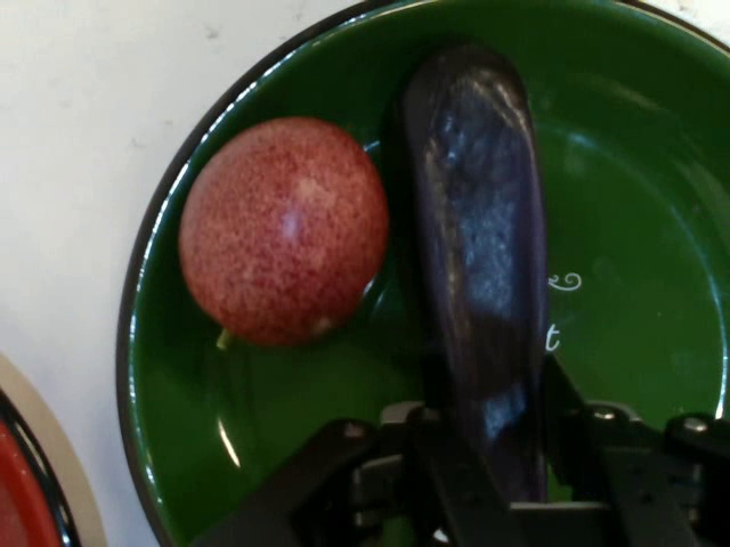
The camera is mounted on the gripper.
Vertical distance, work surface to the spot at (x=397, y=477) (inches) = 3.7
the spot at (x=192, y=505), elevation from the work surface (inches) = 0.8
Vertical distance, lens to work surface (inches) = 9.1
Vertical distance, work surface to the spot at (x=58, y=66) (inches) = 0.0
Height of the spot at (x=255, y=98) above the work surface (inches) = 1.2
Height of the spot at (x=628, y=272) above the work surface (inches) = 0.0
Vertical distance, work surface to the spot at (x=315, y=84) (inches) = 0.9
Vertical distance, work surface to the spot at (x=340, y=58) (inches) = 1.0
